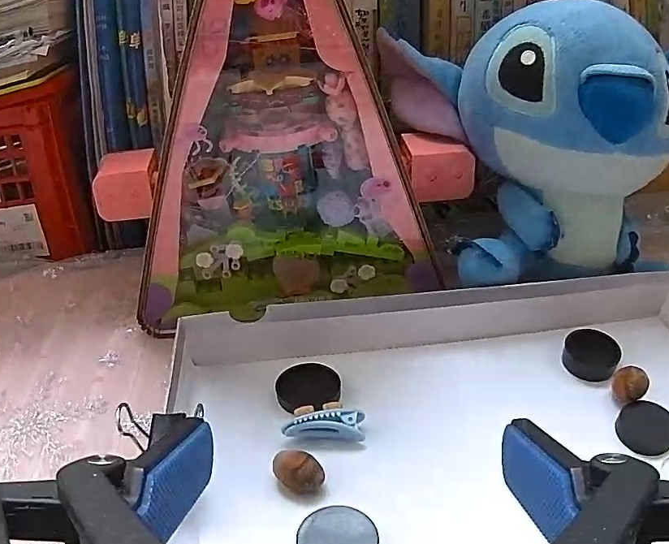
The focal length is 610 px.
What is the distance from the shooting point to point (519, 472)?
0.425 feet

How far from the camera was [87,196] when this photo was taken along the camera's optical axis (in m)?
0.416

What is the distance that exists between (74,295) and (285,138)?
18.2 cm

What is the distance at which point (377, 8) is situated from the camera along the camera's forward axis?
400mm

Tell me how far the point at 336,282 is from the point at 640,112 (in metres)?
0.198

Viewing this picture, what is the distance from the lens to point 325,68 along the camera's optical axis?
29.2 centimetres

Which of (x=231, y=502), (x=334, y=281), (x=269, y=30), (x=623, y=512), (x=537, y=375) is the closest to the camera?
(x=623, y=512)

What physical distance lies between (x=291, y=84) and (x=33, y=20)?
17.6 centimetres

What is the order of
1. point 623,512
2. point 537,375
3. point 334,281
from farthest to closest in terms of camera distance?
point 334,281
point 537,375
point 623,512

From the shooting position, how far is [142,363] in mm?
327

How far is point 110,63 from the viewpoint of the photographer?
36.9 centimetres

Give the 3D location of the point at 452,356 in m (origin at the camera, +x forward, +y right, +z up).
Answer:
(0.328, 0.065, -0.047)

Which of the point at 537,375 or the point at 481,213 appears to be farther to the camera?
the point at 481,213

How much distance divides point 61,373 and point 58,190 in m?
0.138

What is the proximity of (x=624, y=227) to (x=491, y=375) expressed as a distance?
0.132 metres

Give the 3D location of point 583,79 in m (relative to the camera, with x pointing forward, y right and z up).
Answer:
(0.291, 0.131, 0.102)

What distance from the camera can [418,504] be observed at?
0.250m

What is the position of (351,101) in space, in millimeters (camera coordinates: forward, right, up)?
(300, 8, 86)

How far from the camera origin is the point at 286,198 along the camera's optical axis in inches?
13.07

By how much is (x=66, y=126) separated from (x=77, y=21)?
0.236ft

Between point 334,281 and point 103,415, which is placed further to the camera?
point 334,281

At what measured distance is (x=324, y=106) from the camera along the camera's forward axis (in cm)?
30.9
